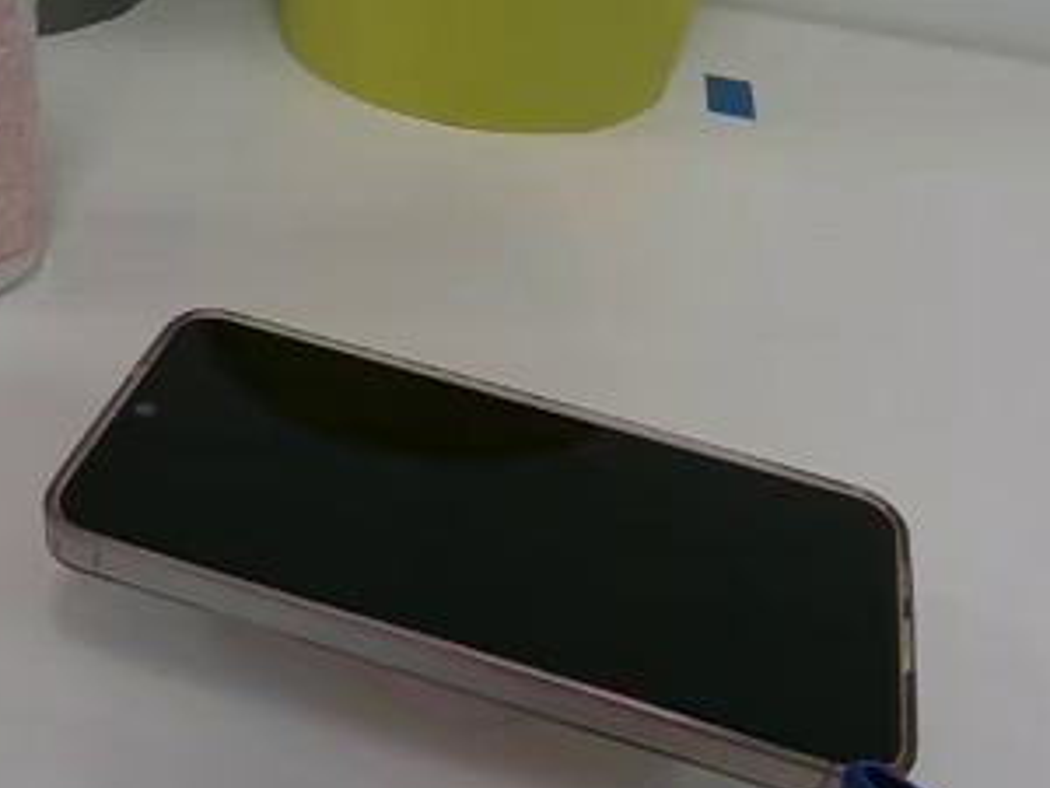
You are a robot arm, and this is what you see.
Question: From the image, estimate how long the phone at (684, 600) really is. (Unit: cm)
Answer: 16.2 centimetres or so.

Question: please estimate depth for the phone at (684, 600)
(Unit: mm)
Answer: I'd say 258 millimetres.

